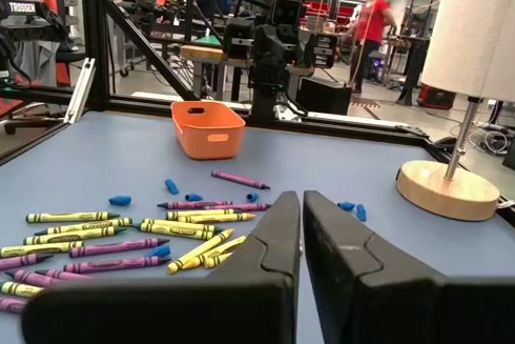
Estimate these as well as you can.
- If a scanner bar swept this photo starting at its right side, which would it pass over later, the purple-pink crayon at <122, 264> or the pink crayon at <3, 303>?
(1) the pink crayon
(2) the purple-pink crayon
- (1)
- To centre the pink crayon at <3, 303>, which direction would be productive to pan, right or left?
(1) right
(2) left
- (2)
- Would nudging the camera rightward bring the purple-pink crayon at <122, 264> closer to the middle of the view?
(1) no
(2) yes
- (1)
